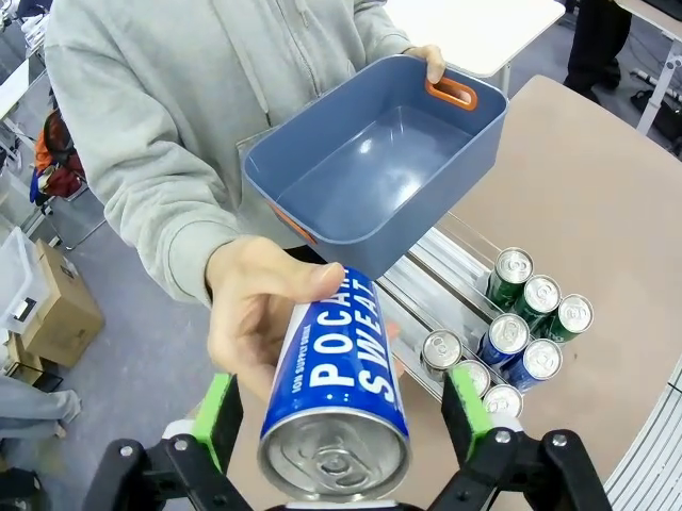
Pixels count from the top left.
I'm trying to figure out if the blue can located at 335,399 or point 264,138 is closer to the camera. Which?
the blue can located at 335,399
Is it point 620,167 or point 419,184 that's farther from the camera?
point 620,167
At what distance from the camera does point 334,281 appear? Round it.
18 centimeters
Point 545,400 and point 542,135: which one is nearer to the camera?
point 545,400
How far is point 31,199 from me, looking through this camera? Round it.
177 centimeters
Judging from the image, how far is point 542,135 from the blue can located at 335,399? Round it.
81 centimeters
